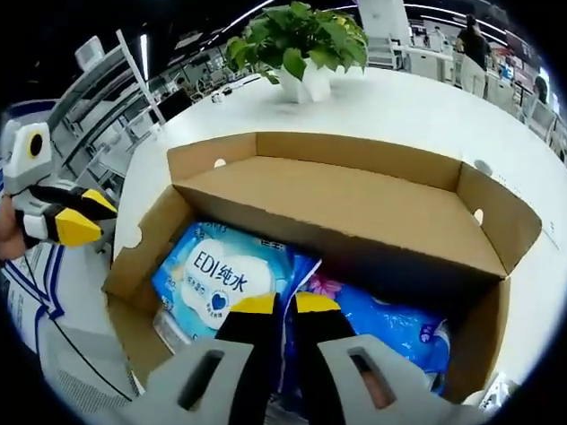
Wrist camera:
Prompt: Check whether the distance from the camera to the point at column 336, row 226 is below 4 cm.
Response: No.

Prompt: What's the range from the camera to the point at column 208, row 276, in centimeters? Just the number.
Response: 15.7

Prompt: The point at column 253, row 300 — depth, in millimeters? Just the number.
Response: 95

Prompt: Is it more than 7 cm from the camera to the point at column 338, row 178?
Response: Yes.

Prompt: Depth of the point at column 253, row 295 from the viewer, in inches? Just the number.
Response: 5.1

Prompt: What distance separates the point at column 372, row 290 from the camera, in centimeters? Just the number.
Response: 11.7

